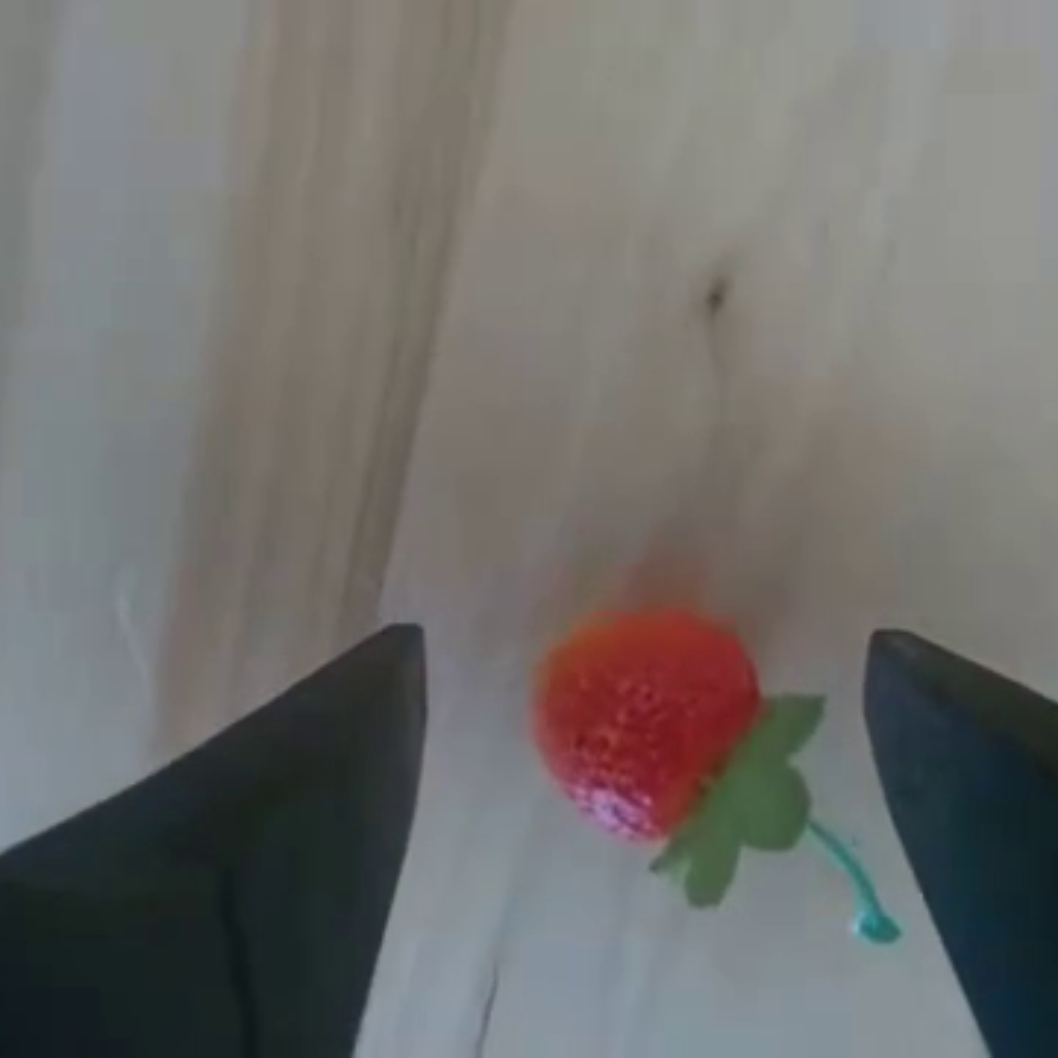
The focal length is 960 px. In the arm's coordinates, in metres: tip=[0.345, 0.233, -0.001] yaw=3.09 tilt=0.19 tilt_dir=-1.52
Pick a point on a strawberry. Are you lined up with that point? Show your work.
Strawberry: pixel (645, 715)
Where the gripper would land: (664, 692)
Error right in the image ≈ -0.002 m
Error up in the image ≈ -0.001 m
Image right, in the arm's axes = (cos(yaw), sin(yaw)) = (cos(3.09), sin(3.09)) = (-0.999, 0.052)
Image up, in the arm's axes = (-sin(yaw), cos(yaw)) = (-0.052, -0.999)
Move = error right · image right + error up · image up = -0.002 · (-0.999, 0.052) + (-0.001) · (-0.052, -0.999) = (0.002, 0.001) m
New position = tip + move = (0.345, 0.233) + (0.002, 0.001) = (0.347, 0.234) m
Length of the move = √(0.002² + 0.001²) = 0.002 m
Lined up (within 0.02 m)? 0.002 < 0.02, so yes
